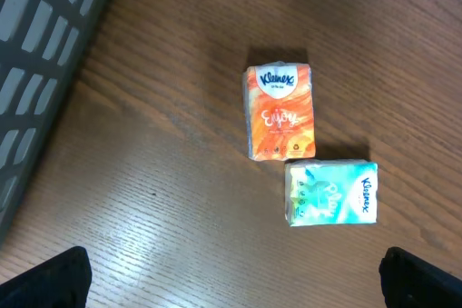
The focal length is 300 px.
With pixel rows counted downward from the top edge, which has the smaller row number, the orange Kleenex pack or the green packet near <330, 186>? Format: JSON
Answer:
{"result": "the orange Kleenex pack"}
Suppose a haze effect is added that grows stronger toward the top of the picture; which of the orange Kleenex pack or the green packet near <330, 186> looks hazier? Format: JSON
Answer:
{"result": "the orange Kleenex pack"}
